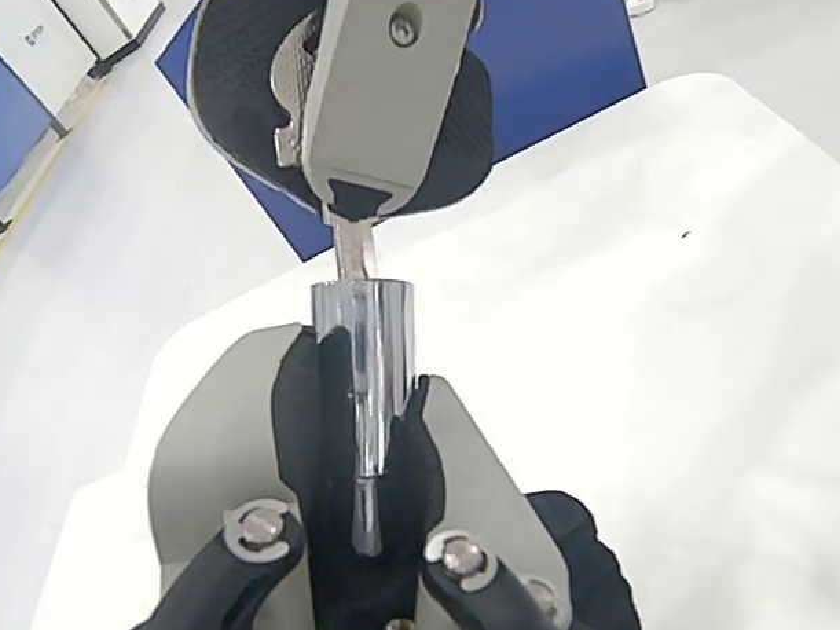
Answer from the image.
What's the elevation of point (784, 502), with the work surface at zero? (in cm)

It's 0 cm up.

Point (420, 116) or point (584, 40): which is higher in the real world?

Point (420, 116) is higher.

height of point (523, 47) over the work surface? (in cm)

Its height is 7 cm.

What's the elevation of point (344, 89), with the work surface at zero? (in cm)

Its height is 28 cm.

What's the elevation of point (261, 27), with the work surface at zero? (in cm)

Its height is 29 cm.

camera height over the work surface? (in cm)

It's 31 cm up.

